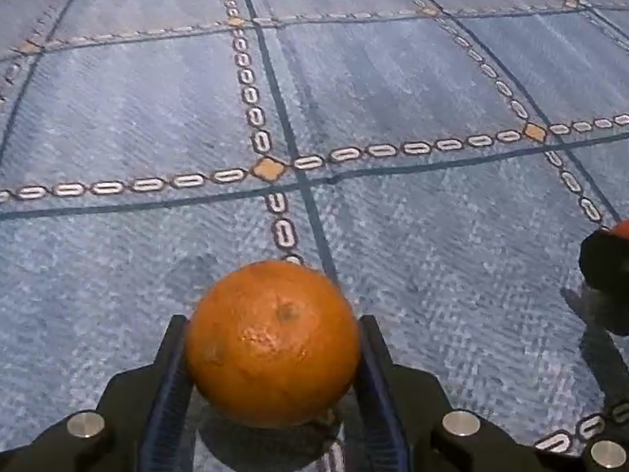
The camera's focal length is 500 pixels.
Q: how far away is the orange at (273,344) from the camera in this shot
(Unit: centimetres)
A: 9.8 centimetres.
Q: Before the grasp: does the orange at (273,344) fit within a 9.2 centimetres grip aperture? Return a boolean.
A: True
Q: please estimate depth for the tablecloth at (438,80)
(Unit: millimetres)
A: 239 millimetres.
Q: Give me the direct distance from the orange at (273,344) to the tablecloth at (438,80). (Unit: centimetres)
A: 18.8 centimetres.
